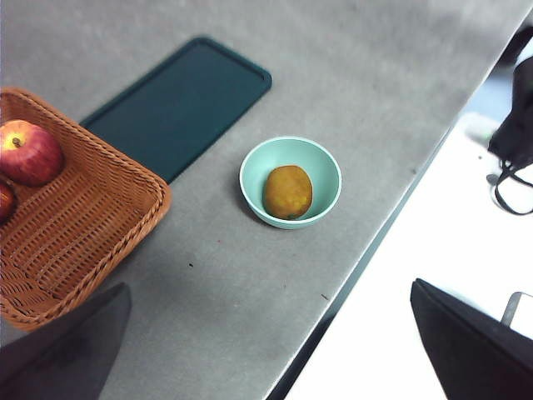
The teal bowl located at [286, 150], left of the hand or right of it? right
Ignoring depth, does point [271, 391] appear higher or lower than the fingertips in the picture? lower
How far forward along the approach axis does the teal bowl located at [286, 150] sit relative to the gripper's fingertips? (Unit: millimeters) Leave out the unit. 370
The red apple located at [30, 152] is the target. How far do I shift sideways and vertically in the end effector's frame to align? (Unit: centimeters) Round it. 27 to the left and 3 down
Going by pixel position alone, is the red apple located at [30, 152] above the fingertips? yes
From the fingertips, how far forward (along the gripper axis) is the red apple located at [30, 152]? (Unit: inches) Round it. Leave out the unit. 12
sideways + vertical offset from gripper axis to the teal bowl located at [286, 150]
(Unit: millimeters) 16 to the right and 38 down
